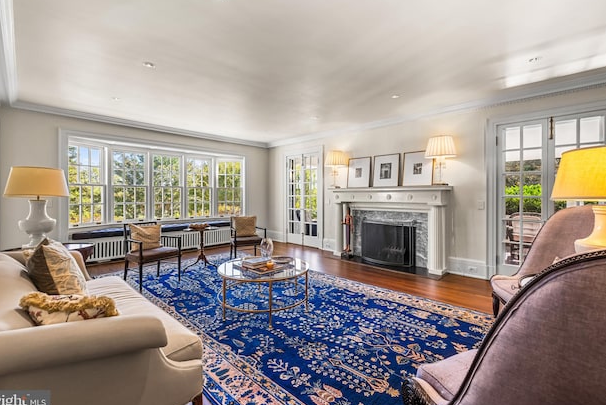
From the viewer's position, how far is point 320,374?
1932mm

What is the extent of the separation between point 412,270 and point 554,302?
412 centimetres

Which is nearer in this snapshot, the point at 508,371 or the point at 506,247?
the point at 508,371

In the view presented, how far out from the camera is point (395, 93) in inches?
147

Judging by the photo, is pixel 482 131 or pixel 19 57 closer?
pixel 19 57

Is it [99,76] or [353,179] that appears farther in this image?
[353,179]

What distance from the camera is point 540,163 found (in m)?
3.69

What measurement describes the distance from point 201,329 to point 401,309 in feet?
6.41

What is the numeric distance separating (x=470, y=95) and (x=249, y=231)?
395cm

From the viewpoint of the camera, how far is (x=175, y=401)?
136 cm

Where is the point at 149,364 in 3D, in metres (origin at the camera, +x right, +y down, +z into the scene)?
(-0.67, 0.70, 1.26)

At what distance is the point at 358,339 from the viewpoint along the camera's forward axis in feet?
7.81

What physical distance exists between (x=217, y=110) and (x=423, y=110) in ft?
10.5

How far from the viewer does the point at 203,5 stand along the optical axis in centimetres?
200

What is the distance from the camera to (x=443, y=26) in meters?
2.25

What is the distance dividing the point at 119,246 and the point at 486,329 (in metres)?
5.37

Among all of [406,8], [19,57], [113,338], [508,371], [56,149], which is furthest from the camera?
[56,149]

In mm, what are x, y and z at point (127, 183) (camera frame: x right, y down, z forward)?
(-3268, -355, 5360)

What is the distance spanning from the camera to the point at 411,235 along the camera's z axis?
465 cm

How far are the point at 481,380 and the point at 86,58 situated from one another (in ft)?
12.3

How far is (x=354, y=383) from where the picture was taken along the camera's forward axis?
1843 millimetres

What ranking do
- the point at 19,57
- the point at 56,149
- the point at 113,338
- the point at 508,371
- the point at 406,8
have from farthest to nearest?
the point at 56,149 → the point at 19,57 → the point at 406,8 → the point at 113,338 → the point at 508,371

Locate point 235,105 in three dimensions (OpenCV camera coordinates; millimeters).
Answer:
(-986, -1416, 4201)
